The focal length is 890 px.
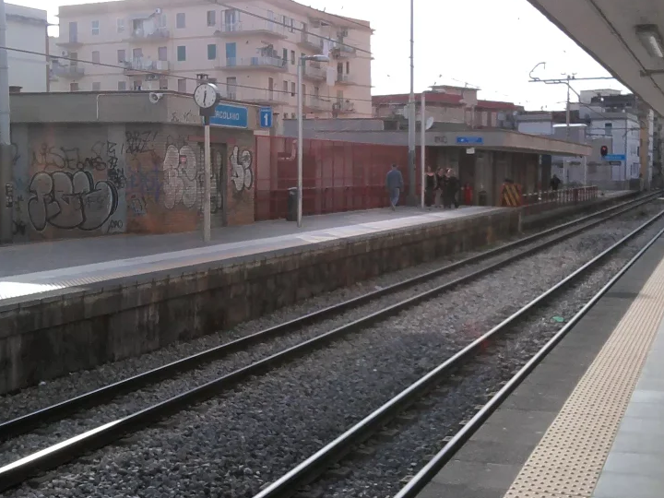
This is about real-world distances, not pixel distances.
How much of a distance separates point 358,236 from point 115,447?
12.3 meters

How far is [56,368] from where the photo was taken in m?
10.5

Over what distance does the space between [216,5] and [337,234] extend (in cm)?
3871

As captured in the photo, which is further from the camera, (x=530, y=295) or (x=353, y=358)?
(x=530, y=295)

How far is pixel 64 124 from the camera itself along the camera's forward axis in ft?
63.9

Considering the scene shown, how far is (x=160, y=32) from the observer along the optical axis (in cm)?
5463

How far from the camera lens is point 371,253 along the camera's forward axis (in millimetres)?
19917

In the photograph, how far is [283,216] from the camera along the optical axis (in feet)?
85.8

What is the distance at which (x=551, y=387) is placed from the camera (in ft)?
29.7

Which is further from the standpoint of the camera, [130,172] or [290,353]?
[130,172]

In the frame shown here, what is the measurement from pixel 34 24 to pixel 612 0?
41972 mm

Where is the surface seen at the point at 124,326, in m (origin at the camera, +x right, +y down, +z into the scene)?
(-2.69, 1.01, 11.63)

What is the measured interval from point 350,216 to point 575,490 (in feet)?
73.9

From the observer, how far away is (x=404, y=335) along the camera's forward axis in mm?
12801

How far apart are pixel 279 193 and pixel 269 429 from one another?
17.8m

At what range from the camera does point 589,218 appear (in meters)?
40.5

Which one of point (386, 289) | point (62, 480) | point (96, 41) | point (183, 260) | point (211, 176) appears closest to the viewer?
point (62, 480)

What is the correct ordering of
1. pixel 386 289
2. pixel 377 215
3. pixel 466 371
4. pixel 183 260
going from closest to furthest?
pixel 466 371 < pixel 183 260 < pixel 386 289 < pixel 377 215

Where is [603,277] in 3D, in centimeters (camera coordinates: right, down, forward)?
(594, 61, 1928)

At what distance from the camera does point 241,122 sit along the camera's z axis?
22042mm

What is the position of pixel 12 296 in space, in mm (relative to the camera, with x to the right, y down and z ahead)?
(-3575, 528, 10022)

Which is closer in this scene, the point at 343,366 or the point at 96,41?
the point at 343,366

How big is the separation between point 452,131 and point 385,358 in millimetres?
28612
